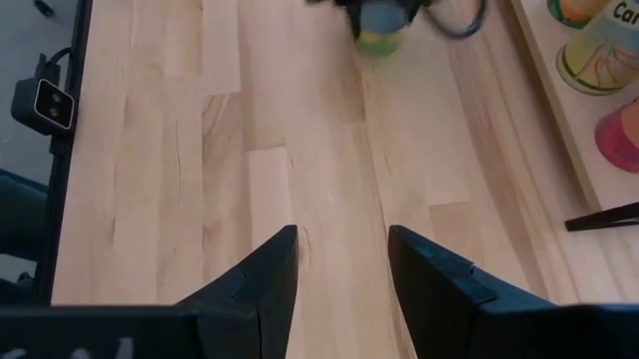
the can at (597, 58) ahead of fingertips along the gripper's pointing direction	216mm
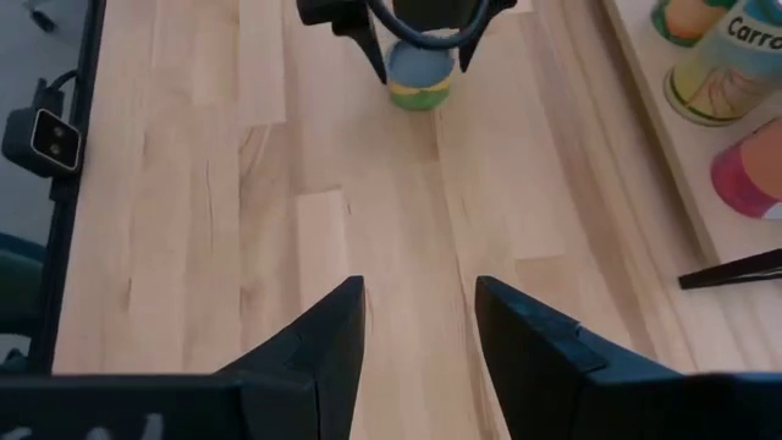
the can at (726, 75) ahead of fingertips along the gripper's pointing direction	212mm
